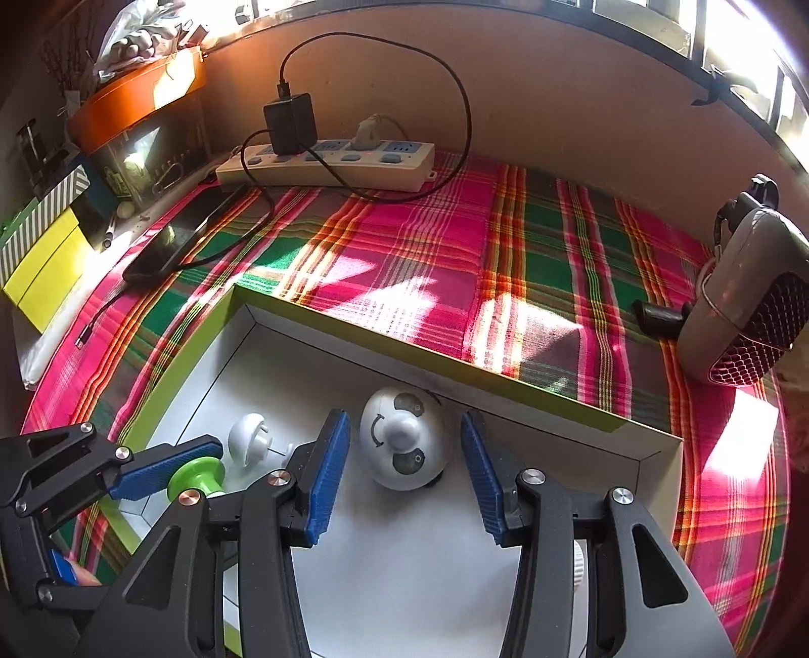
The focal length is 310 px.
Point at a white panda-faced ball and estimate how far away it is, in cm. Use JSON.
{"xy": [403, 442], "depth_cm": 11.5}
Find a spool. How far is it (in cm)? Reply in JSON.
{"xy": [203, 474], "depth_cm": 10.2}
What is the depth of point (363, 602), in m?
0.096
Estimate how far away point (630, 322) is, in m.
0.177
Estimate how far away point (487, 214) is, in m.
0.243
